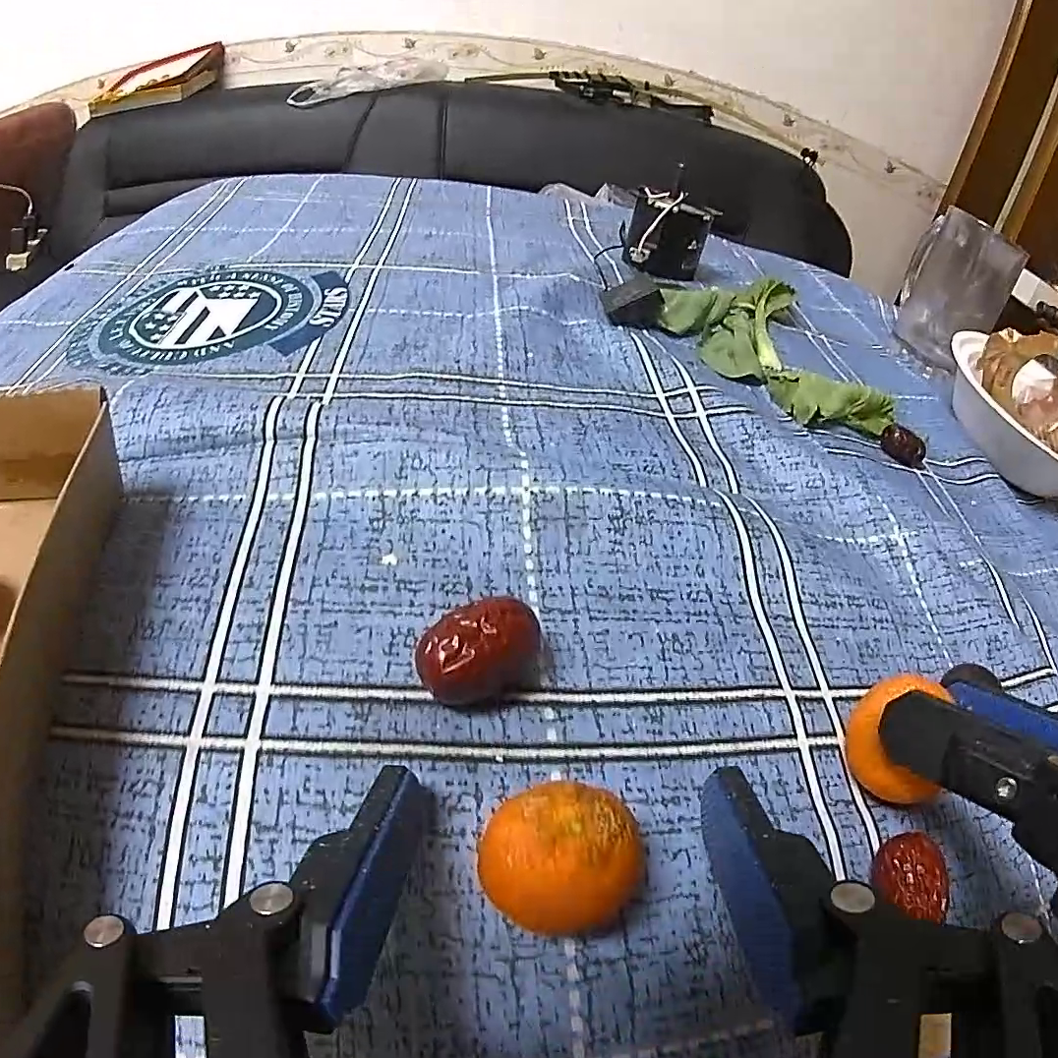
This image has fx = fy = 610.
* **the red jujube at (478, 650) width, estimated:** 3.1 centimeters
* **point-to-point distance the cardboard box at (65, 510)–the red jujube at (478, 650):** 11.2 centimeters
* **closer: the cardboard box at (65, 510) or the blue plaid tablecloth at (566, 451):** The cardboard box
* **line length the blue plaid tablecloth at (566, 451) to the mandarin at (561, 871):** 15.4 centimeters
